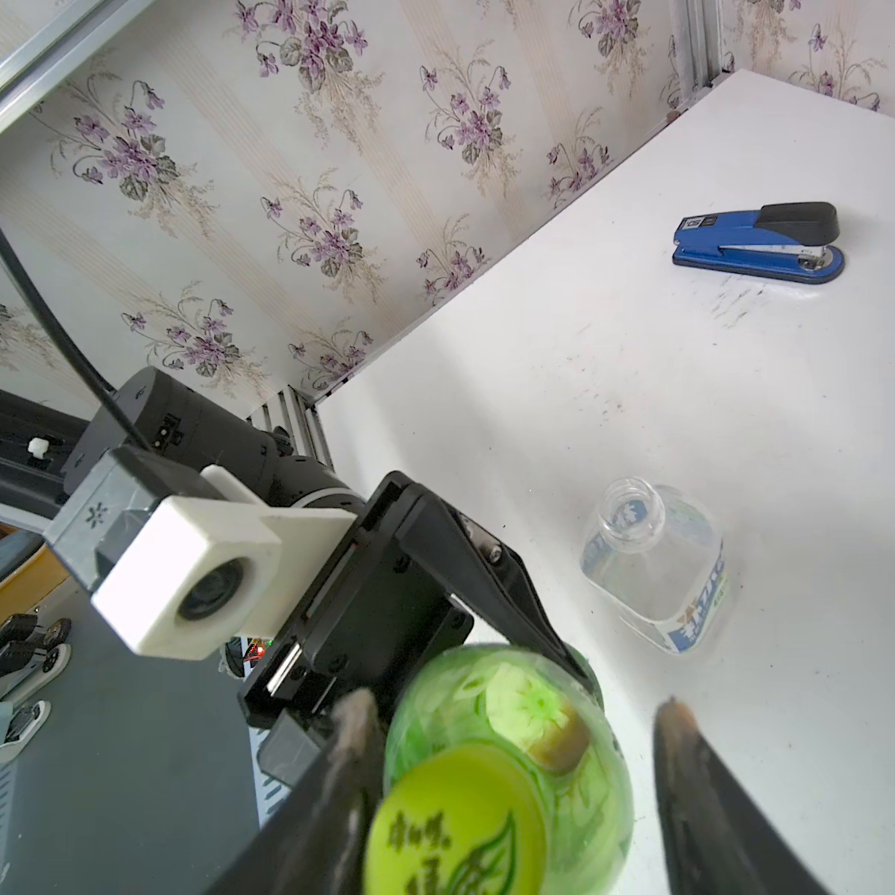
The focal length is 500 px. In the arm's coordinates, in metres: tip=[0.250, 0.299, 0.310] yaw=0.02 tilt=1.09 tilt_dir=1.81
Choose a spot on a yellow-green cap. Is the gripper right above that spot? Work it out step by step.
Yellow-green cap: at (456, 837)
Where the gripper would land: (568, 747)
Offset right in the picture ≈ -0.003 m
Offset up in the picture ≈ -0.015 m
Picture right, in the arm's axes = (cos(yaw), sin(yaw)) = (cos(0.02), sin(0.02)) = (1.000, 0.020)
Picture up, in the arm's axes = (-sin(yaw), cos(yaw)) = (-0.020, 1.000)
Move = offset right * picture right + offset up * picture up = -0.003 * (1.000, 0.020) + (-0.015) * (-0.020, 1.000) = (-0.003, -0.015) m
New position = tip + move = (0.250, 0.299) + (-0.003, -0.015) = (0.247, 0.284) m
Distance to move = sqrt((-0.003)^2 + (-0.015)^2) = 0.015 m
Lined up (within 0.02 m)? 0.015 < 0.02, so yes
